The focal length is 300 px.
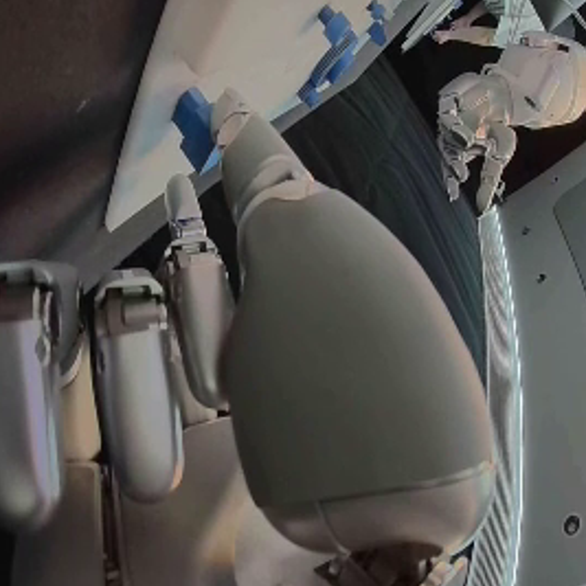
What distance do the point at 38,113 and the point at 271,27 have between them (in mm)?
88

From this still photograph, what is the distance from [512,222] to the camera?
93.27 inches

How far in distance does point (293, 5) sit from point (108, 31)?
7.1 cm

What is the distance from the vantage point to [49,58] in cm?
4.9

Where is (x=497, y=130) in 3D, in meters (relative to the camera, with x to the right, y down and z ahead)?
(0.268, -0.155, 0.308)

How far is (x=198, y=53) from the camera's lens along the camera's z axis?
0.252 feet

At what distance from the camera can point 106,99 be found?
8.1 cm

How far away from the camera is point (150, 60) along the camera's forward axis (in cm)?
8.2

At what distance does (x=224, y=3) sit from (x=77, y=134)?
0.065m

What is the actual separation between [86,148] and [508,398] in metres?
2.070

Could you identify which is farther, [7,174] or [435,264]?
[435,264]

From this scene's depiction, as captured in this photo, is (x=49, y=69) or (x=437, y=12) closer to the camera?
(x=49, y=69)

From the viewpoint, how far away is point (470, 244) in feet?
7.369

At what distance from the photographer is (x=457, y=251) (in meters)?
1.938

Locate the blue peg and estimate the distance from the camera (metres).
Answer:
(194,124), 0.113 metres

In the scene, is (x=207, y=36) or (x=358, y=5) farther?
(x=358, y=5)

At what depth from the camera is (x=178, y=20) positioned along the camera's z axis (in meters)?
0.071

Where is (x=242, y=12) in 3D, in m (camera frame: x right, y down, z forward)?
(-0.014, -0.068, 0.072)
